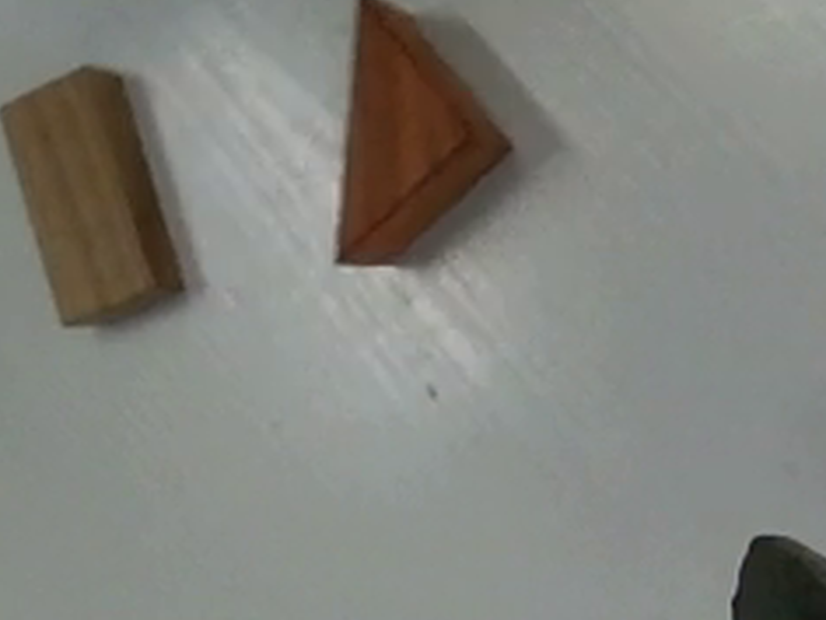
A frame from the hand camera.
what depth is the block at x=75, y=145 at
0.342 m.
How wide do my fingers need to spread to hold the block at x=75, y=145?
0.031 m.
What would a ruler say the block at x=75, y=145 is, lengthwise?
0.061 m.
